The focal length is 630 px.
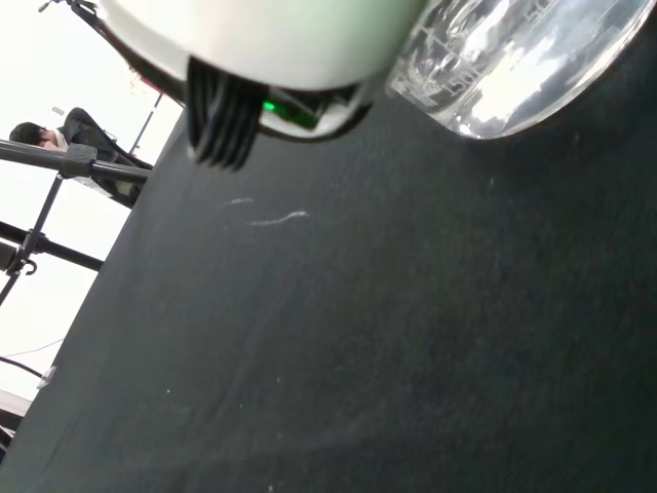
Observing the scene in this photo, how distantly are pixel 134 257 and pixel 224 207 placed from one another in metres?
0.209

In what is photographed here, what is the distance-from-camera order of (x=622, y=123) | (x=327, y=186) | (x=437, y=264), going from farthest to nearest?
(x=327, y=186) > (x=437, y=264) > (x=622, y=123)

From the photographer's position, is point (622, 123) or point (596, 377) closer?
point (596, 377)

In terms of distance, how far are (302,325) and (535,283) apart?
0.089 meters

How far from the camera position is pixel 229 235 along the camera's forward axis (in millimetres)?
314

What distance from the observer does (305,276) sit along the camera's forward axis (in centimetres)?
20.7

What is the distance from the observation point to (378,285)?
0.164 meters

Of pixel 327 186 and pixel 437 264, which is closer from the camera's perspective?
pixel 437 264

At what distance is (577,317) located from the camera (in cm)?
10.5

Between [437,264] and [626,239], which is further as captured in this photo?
[437,264]

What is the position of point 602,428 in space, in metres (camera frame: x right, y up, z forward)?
(0.039, -0.026, 0.091)

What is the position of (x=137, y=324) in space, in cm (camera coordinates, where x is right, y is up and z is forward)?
(-12.0, -4.7, 38.9)

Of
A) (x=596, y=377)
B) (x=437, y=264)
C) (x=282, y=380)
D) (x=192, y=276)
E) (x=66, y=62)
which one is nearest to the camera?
(x=596, y=377)

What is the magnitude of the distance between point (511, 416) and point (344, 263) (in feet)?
0.292

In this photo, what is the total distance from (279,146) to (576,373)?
0.783 ft

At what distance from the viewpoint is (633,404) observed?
3.49 inches

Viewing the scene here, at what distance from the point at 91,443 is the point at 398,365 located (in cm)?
25.2

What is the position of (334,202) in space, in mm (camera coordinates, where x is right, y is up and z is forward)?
(1, 16, 219)

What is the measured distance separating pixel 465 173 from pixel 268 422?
0.088 m

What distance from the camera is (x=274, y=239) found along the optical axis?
0.252m

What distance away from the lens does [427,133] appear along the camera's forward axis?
7.29 inches

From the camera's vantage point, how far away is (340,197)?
0.709 ft

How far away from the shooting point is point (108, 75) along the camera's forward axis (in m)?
5.155
